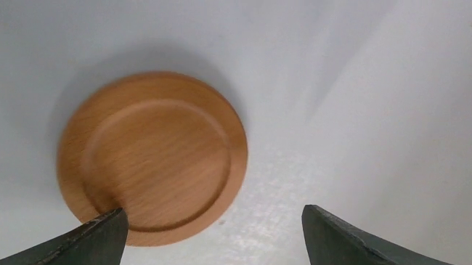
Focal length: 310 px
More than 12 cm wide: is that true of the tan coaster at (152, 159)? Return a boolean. False
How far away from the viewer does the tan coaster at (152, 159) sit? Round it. 15 cm
